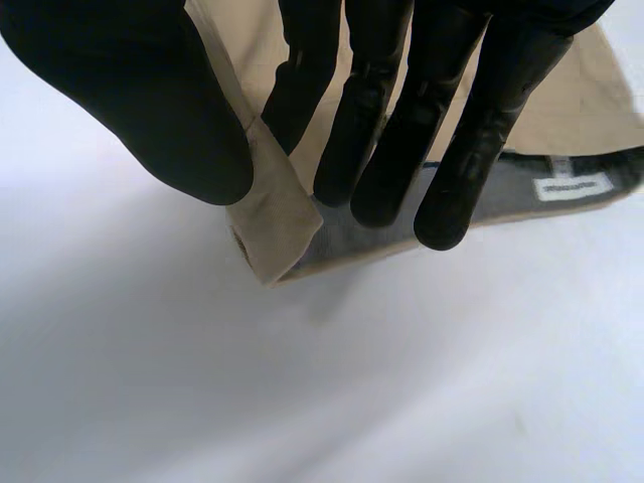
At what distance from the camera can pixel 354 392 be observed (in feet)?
0.911

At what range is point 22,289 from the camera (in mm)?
266

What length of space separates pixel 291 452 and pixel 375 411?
6.4 centimetres

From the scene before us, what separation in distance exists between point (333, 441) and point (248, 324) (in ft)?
0.327

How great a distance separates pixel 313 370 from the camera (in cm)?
27.7

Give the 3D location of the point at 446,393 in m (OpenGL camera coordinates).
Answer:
(0.093, -0.114, -0.288)

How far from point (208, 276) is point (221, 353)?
0.178ft

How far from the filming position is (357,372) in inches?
11.03

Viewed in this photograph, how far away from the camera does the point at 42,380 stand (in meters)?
0.256

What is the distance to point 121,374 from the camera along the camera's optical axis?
0.263m

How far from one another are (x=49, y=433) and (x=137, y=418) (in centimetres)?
5.4

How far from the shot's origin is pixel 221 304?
276mm

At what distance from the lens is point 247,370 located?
27.2 cm

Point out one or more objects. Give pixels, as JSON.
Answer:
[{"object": "white label", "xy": [572, 187]}]

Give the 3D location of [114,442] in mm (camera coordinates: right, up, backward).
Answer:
(-132, -132, -254)
